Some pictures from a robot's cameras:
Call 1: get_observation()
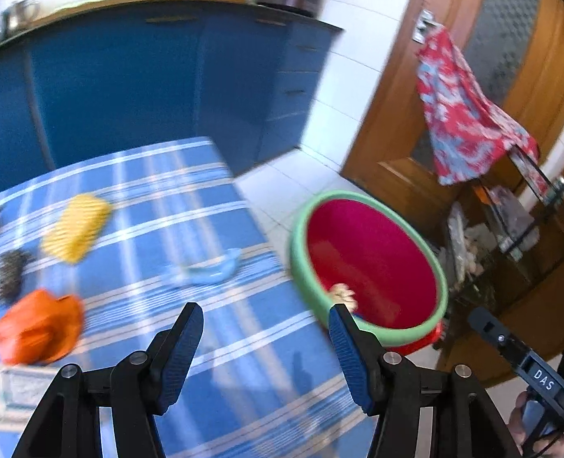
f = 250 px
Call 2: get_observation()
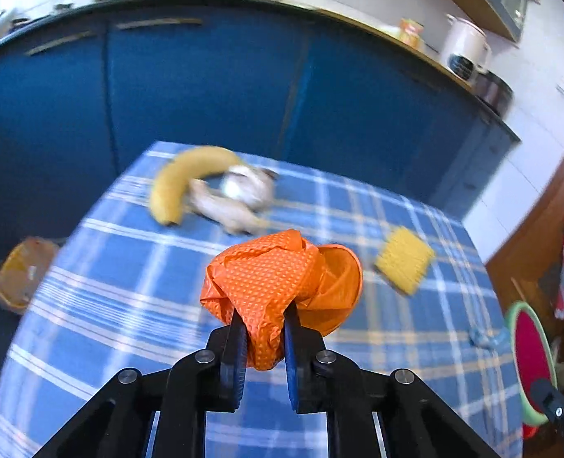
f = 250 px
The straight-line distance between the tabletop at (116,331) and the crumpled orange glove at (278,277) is 136 millimetres.
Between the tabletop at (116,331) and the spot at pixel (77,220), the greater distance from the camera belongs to the spot at pixel (77,220).
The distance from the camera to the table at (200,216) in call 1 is 274 millimetres.
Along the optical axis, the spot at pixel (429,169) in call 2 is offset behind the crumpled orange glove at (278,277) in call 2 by 690 millimetres.
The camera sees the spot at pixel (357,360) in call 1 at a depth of 76 millimetres.
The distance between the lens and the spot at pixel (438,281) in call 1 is 327 millimetres.
